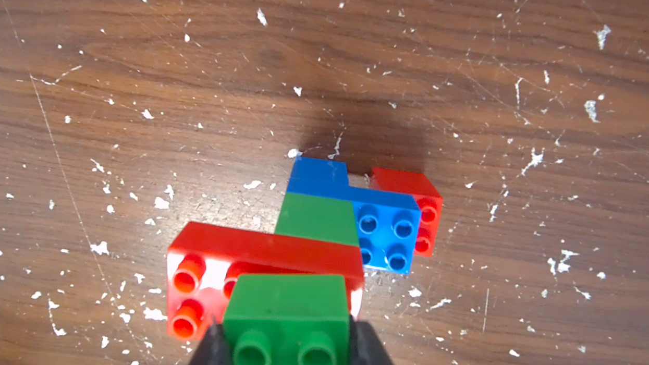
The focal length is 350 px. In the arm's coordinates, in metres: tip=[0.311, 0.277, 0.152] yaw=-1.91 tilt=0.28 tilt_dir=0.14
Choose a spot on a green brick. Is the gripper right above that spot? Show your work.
Green brick: pixel (312, 217)
Spot straight below the gripper: (281, 347)
Error right in the image ≈ 0.006 m
Error up in the image ≈ 0.014 m
Image right, in the arm's axes = (cos(yaw), sin(yaw)) = (cos(-1.91), sin(-1.91)) = (-0.333, -0.943)
Image up, in the arm's axes = (-sin(yaw), cos(yaw)) = (0.943, -0.333)
Move = error right · image right + error up · image up = 0.006 · (-0.333, -0.943) + 0.014 · (0.943, -0.333) = (0.011, -0.010) m
New position = tip + move = (0.311, 0.277) + (0.011, -0.010) = (0.322, 0.267) m
Distance to move = √(0.011² + (-0.010)²) = 0.015 m
Lined up (within 0.02 m)? 0.015 < 0.02, so yes
